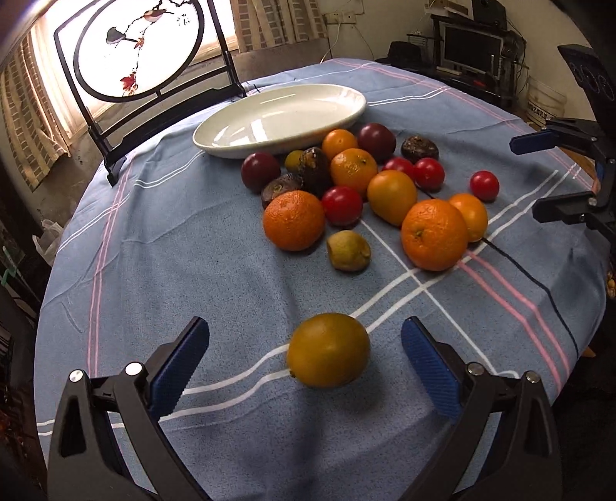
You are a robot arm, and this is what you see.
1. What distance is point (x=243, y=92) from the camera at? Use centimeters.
41.2 centimeters
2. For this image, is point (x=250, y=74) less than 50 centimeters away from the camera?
no
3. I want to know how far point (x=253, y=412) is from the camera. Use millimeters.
104 millimeters
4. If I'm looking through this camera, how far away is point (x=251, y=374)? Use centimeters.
11.9 centimeters
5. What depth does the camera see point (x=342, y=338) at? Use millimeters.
96 millimeters
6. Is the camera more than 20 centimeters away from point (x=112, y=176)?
yes
